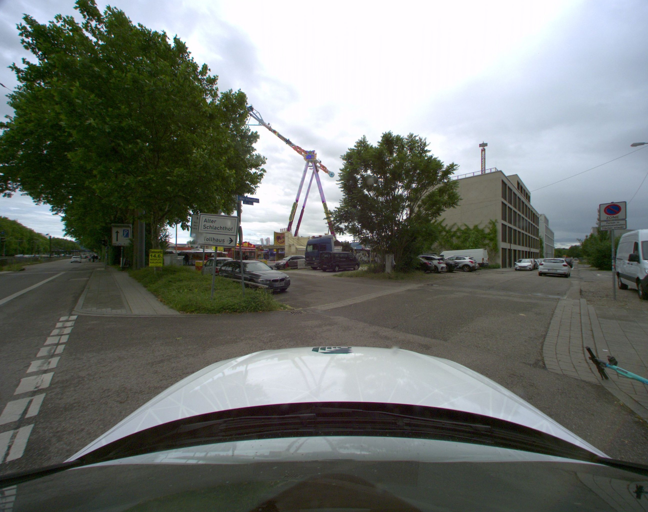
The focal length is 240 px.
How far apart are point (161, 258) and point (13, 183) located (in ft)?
59.1

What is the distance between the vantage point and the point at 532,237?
5885 cm

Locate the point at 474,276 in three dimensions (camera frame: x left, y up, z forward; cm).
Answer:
(-1099, -163, 1820)

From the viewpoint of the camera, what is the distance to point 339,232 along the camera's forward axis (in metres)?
17.1

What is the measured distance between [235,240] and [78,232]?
8589 cm

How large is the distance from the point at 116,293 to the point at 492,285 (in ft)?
54.7

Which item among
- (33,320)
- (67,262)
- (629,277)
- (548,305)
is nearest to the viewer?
(33,320)

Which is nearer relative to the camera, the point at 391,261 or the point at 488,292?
the point at 488,292

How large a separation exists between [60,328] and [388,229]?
15210 mm

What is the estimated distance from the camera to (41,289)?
36.9 ft

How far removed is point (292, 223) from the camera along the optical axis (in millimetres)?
72550

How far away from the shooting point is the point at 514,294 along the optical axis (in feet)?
30.6

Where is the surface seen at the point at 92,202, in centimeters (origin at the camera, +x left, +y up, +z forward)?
(2433, 534, 2498)

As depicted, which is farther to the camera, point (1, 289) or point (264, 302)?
point (1, 289)

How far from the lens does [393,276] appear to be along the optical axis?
1566 centimetres

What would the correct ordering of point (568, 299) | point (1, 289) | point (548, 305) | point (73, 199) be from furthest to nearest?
point (73, 199)
point (1, 289)
point (568, 299)
point (548, 305)

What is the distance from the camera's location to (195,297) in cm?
764

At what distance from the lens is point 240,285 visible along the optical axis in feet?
30.9

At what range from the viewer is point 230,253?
40.3 metres

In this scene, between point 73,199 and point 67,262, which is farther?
point 67,262

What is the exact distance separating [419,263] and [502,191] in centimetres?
2734

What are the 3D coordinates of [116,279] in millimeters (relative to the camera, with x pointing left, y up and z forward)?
(13242, -1508, 15127)

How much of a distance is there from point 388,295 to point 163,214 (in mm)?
12894
